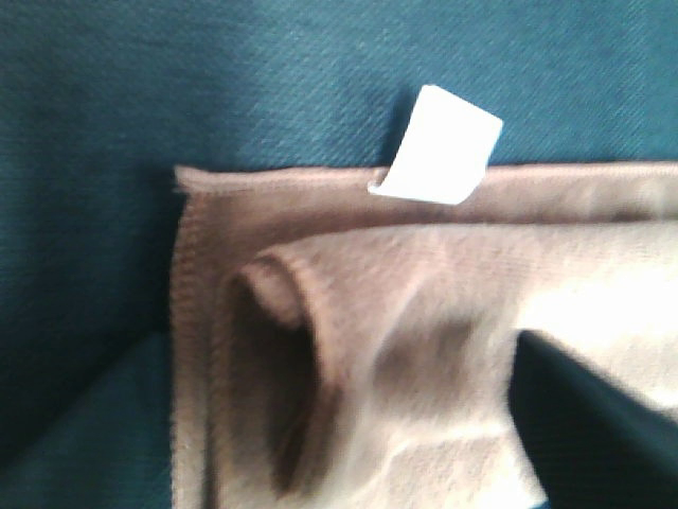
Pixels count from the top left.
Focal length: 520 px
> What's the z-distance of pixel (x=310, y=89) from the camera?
Roughly 13.4cm.
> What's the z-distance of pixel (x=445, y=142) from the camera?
Roughly 14.8cm.
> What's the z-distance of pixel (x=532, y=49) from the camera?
Roughly 16.9cm.
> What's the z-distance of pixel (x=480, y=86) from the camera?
Roughly 16.0cm.
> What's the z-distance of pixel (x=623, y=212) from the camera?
Roughly 18.6cm.
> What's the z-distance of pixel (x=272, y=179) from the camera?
Roughly 12.7cm.
